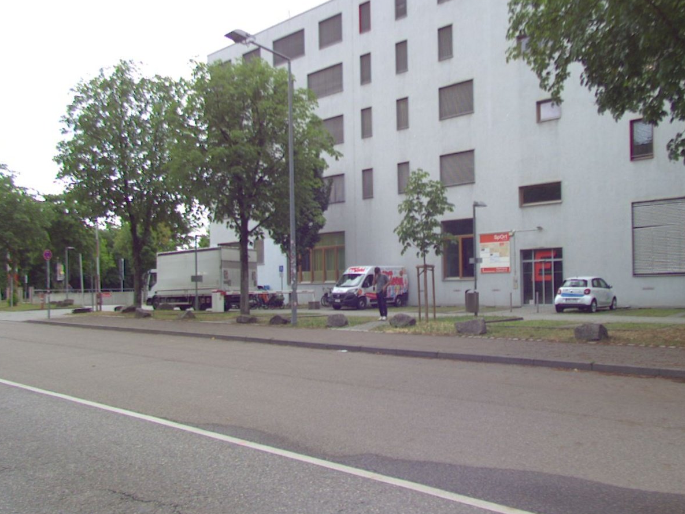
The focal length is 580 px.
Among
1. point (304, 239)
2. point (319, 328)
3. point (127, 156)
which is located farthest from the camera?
point (304, 239)

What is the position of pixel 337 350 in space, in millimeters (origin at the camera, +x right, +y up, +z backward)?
(-94, -1984, -12451)

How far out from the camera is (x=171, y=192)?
2580 cm

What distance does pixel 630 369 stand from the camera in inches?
341

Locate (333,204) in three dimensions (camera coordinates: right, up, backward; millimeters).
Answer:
(-549, 3466, -39804)

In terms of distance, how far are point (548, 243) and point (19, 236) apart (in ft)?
105

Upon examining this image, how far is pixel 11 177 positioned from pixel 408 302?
1216 inches

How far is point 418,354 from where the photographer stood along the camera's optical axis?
37.2 feet

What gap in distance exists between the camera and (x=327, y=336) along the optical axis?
14.3 metres

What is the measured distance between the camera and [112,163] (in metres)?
25.4

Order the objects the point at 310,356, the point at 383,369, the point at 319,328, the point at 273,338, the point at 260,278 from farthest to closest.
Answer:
the point at 260,278
the point at 319,328
the point at 273,338
the point at 310,356
the point at 383,369

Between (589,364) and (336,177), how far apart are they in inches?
1253

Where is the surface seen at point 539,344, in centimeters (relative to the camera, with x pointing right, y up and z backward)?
(391, -168, -1118)

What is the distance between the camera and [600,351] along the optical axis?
984cm

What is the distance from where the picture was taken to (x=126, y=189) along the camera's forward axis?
90.3ft

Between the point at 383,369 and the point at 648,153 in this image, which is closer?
the point at 383,369

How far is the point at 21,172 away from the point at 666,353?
158 ft

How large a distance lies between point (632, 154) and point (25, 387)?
26.9 metres

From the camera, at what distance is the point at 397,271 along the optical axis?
113 ft

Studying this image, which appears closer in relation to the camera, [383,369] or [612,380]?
[612,380]

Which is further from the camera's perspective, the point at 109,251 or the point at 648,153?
the point at 109,251

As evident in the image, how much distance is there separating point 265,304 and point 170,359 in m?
23.9

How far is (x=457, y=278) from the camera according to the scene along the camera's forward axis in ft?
110
